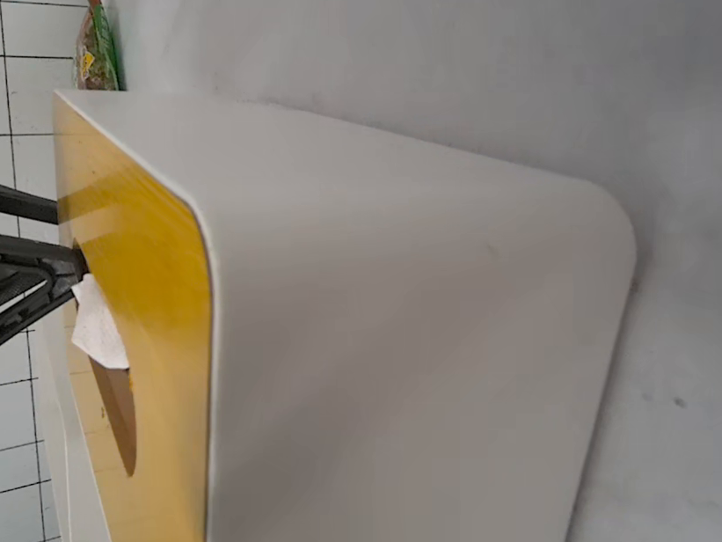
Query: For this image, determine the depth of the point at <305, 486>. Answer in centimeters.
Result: 9.9cm
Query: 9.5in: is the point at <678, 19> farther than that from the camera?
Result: no
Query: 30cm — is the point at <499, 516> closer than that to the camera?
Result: yes
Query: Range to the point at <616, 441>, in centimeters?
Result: 14.7cm
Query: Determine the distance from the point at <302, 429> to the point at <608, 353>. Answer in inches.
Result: 3.0in
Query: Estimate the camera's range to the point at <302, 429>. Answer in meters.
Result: 0.096m
